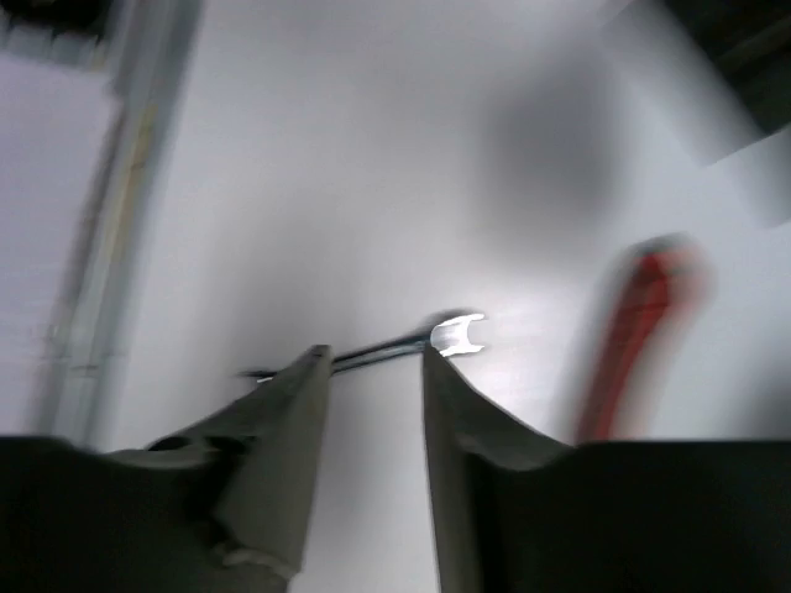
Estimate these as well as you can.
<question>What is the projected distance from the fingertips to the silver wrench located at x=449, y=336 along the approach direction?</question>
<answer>8.6 centimeters</answer>
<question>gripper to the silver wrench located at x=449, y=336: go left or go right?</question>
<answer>Right</answer>
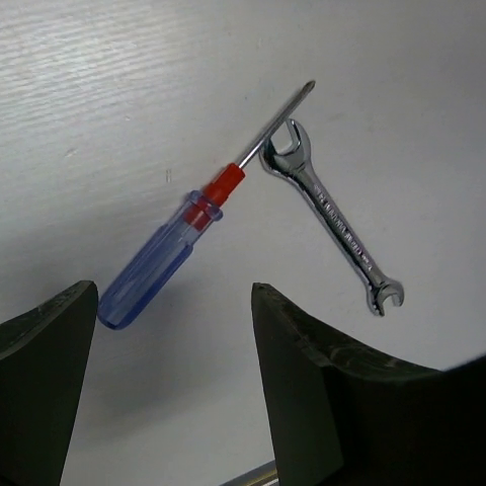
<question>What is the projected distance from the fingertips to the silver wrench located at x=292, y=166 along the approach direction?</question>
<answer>9.1 centimeters</answer>
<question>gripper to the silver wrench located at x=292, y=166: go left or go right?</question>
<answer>Right</answer>
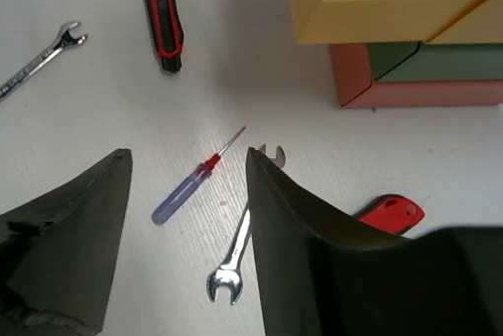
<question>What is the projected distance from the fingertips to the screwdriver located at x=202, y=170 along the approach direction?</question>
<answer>11.7 centimeters</answer>
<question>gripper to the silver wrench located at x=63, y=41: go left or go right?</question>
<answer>Left</answer>
